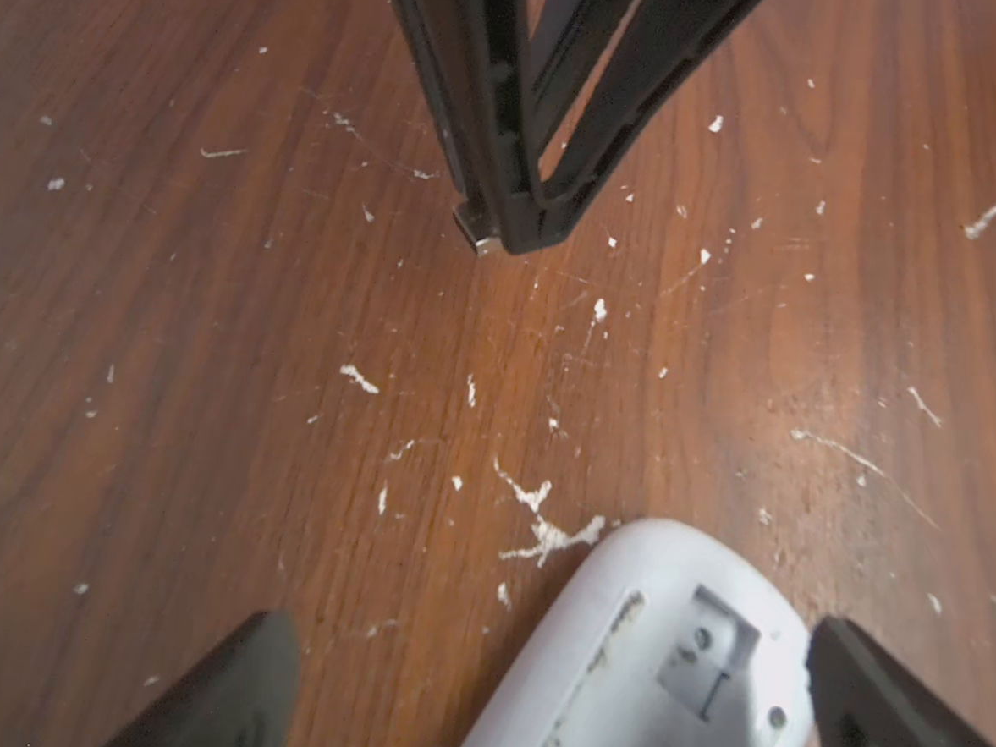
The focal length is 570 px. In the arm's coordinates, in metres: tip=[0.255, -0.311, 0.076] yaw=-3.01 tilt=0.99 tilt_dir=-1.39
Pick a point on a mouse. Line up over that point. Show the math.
Mouse: at (648, 630)
Spot straight below the gripper: (554, 626)
Gap right in the image ≈ 0.018 m
Gap up in the image ≈ 0.000 m
Image right, in the arm's axes = (cos(yaw), sin(yaw)) = (cos(-3.01), sin(-3.01)) = (-0.991, -0.131)
Image up, in the arm's axes = (-sin(yaw), cos(yaw)) = (0.131, -0.991)
Move = gap right × image right + gap up × image up = 0.018 × (-0.991, -0.131) + 0.000 × (0.131, -0.991) = (-0.018, -0.002) m
Goal = tip + move = (0.255, -0.311) + (-0.018, -0.002) = (0.237, -0.313) m
Distance to move = √((-0.018)² + (-0.002)²) = 0.018 m
Lined up before moving (within 0.02 m)? 0.018 < 0.02, so yes
